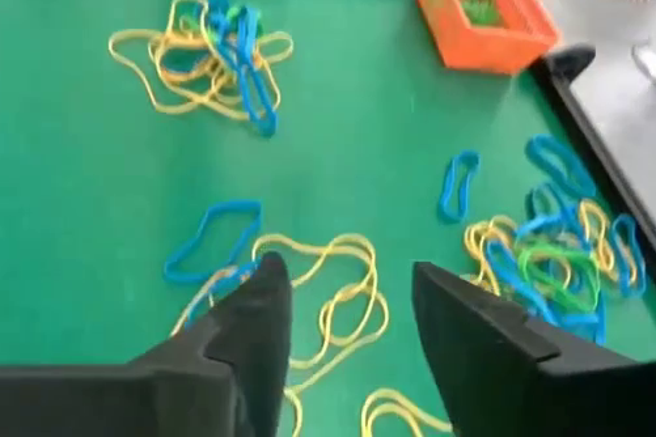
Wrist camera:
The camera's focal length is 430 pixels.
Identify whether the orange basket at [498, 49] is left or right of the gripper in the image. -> right
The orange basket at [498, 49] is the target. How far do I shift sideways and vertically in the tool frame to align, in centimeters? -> 16.5 centimeters to the right; 5.2 centimeters up
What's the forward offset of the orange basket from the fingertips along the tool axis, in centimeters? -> 35.0 centimeters
